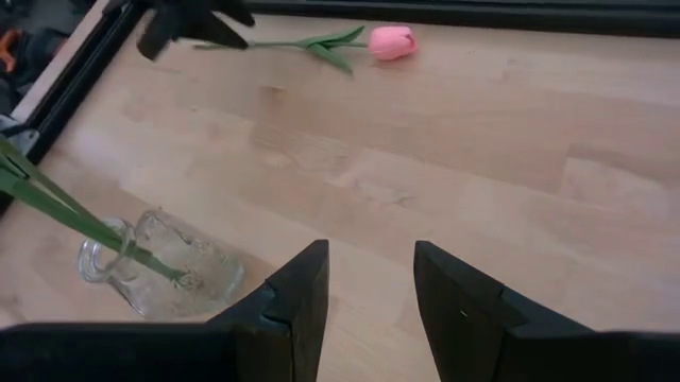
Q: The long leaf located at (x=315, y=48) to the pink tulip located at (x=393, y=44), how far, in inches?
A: Approximately 4.2 inches
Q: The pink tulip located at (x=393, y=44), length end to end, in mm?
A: Approximately 48 millimeters
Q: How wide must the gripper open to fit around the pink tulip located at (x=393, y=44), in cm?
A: Approximately 3.1 centimeters
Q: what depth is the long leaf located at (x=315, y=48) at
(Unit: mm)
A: Approximately 412 millimeters
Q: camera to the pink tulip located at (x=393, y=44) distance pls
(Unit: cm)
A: Approximately 35.1 centimeters
